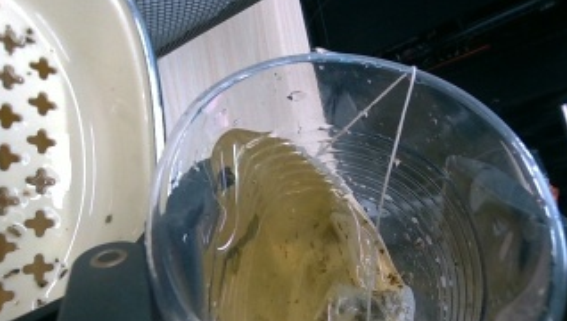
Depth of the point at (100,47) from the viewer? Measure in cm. Around 13.1 centimetres.
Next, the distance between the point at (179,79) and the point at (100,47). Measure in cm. It's about 18.7 centimetres.
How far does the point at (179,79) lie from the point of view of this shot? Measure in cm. Around 31.4 centimetres.
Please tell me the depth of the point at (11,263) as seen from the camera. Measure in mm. Maybe 108 millimetres.
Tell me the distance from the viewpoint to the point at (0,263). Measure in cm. I'd say 10.6 centimetres.
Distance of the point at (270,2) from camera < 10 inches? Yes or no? No
